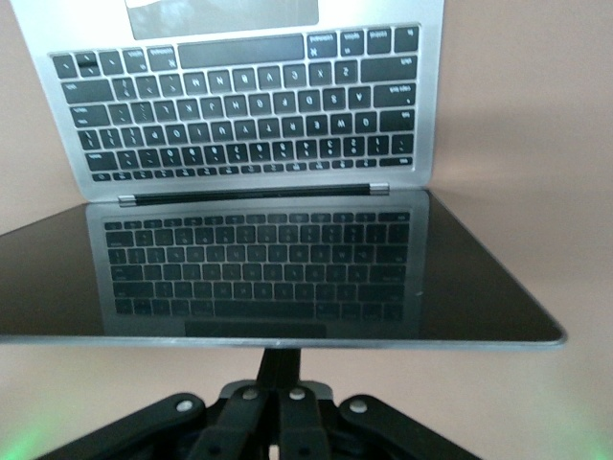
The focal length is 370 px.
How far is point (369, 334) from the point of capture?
132mm

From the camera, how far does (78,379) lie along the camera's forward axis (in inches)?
17.37

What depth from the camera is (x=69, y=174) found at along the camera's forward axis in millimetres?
323

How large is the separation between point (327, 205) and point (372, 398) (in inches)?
7.42

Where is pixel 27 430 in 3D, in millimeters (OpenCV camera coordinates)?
(-376, 266, 492)

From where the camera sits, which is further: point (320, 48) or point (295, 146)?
point (295, 146)

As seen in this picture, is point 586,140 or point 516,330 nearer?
point 516,330

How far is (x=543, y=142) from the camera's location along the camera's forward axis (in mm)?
292

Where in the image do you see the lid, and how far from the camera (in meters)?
[279, 279], 0.182 meters

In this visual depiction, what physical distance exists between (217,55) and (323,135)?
97 mm

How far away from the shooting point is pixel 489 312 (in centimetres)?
13.8

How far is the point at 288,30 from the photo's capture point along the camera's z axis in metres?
0.259

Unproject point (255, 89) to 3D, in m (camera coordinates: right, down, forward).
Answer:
(-0.040, -0.107, 0.279)

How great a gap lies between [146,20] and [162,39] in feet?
0.052

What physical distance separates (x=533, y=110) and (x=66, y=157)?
1.256 feet

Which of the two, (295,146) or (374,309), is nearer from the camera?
(374,309)

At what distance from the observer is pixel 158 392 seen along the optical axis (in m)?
0.443

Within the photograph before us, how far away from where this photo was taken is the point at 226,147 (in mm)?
300
